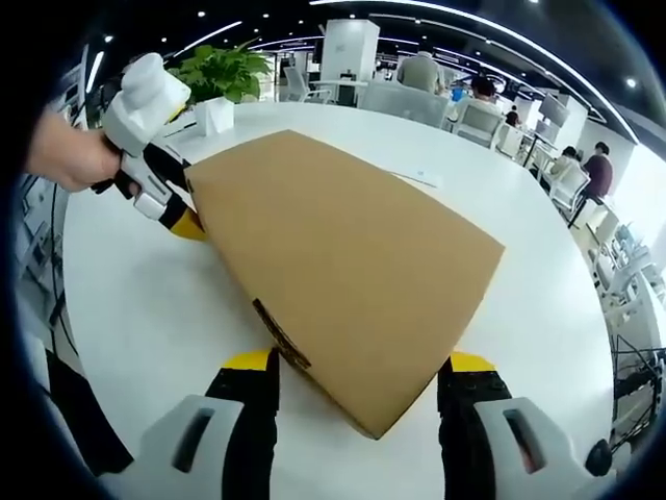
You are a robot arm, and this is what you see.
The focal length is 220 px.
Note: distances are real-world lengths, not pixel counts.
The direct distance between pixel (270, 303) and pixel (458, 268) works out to eleven centimetres.
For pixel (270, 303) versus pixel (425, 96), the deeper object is pixel (425, 96).
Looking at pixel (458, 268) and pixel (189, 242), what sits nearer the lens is pixel (458, 268).
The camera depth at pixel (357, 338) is nine centimetres.
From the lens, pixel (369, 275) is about eleven centimetres away.
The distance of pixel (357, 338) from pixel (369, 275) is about three centimetres.
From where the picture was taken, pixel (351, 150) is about forty-six centimetres away.
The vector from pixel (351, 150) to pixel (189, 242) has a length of thirty-eight centimetres.
